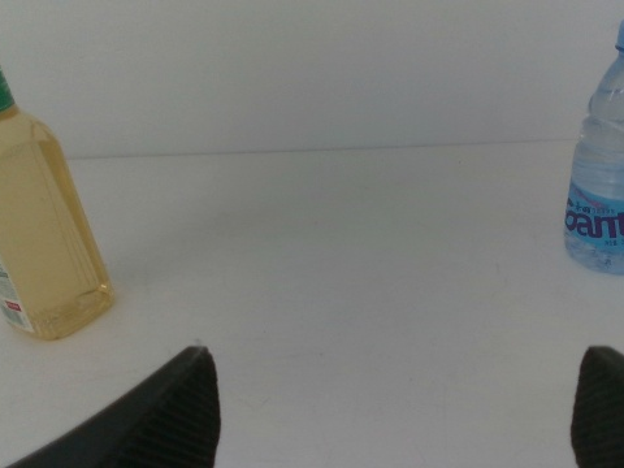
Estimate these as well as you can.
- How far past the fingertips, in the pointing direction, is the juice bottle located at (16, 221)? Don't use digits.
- twenty-two centimetres
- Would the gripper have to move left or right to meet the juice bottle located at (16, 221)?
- left
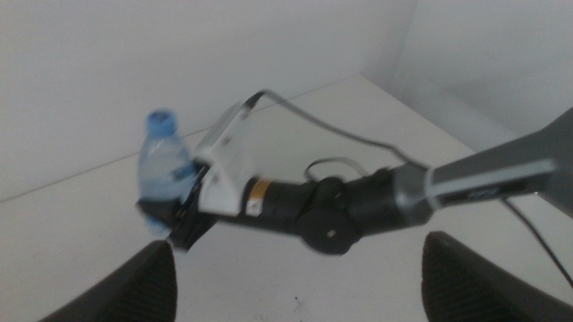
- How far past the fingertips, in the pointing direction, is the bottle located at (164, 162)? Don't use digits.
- twenty-nine centimetres
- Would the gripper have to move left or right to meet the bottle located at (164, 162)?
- left
